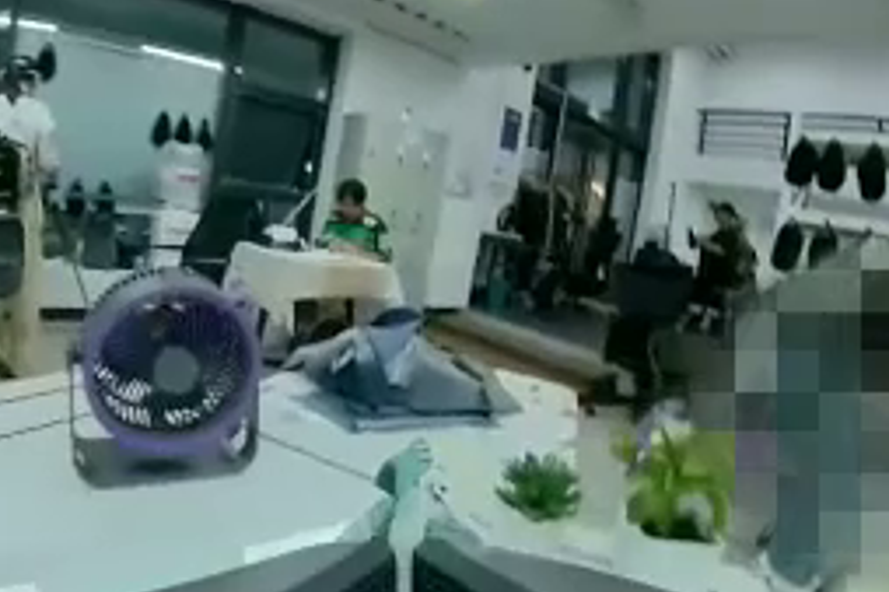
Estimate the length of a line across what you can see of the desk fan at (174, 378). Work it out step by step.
Actual size ≈ 15.0 cm
Edges: (71, 378), (257, 378)
Apparent size = 257 - 71 = 186 px
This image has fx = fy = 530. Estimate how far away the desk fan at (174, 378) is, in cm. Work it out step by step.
Distance from the camera = focal length × actual size / apparent size = 530 × 15.0 / 186 = 42.7 cm
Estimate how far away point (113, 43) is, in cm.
347.8
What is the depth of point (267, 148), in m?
4.35
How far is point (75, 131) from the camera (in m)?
3.46
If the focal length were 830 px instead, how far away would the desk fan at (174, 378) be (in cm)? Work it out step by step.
Distance from the camera = focal length × actual size / apparent size = 830 × 15.0 / 186 = 66.9 cm
